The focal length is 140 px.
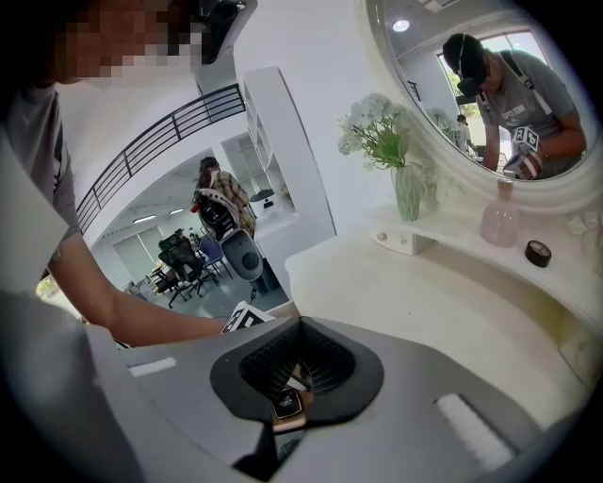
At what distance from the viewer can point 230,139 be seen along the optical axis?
2.175 meters

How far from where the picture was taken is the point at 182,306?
6.301 feet

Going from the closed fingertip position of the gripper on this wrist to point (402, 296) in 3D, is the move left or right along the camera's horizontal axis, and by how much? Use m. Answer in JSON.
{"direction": "right", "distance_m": 0.202}

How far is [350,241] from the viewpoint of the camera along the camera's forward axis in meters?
0.480

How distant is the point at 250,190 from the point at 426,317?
12.218 ft

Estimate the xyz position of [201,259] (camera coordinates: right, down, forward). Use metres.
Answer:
(-1.710, 0.258, 2.090)

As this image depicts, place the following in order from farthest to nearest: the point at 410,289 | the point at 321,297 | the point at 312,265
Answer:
the point at 312,265 > the point at 321,297 > the point at 410,289

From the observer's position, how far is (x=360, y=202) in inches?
25.84

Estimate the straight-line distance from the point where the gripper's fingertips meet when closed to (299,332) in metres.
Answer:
0.017

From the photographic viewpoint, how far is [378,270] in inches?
12.53

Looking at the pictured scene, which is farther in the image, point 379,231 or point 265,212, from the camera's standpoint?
point 265,212

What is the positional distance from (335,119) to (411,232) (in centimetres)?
58.0

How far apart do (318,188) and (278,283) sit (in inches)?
43.57

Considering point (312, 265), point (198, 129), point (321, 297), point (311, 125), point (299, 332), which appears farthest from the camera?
point (198, 129)

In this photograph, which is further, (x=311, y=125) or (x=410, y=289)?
(x=311, y=125)

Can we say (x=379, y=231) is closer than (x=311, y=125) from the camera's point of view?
Yes

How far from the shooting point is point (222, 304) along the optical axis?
167.8 centimetres

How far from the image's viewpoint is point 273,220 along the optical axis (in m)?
1.268

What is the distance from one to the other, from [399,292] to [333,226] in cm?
84.7

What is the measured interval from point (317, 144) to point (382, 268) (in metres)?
0.792

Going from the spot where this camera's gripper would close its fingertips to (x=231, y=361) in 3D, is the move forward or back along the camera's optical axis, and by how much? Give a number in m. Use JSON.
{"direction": "back", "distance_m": 0.050}

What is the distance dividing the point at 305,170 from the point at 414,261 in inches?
33.22

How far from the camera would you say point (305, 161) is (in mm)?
869

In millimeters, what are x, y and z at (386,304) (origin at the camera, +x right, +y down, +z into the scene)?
(162, 115, 239)

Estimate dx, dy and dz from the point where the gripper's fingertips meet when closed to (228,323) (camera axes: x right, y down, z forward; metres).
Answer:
(-0.136, 0.098, 0.129)

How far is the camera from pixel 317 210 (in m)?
0.995

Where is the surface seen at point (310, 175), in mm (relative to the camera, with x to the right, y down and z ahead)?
(52, -465, 907)
